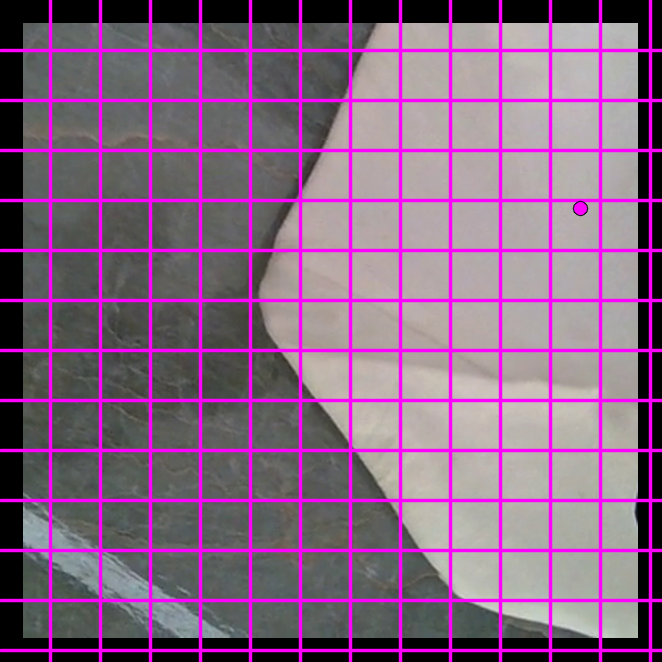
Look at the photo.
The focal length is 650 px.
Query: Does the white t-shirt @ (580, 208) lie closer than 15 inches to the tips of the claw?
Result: Yes.
